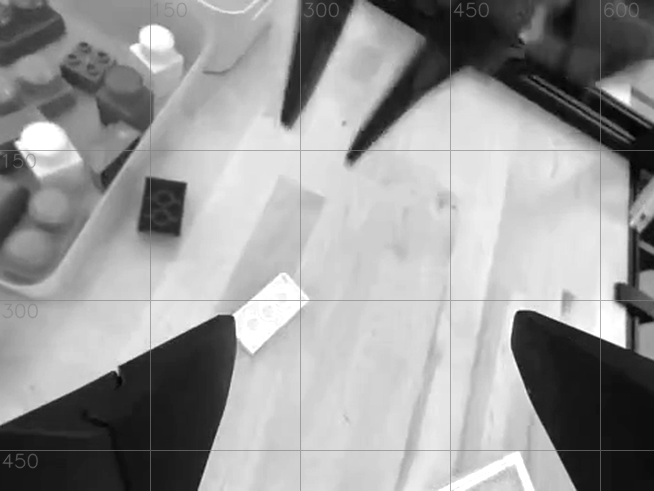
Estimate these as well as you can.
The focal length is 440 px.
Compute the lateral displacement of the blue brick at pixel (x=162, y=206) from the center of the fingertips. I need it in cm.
14.1 to the left
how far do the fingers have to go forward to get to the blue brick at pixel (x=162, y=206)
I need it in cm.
23.4
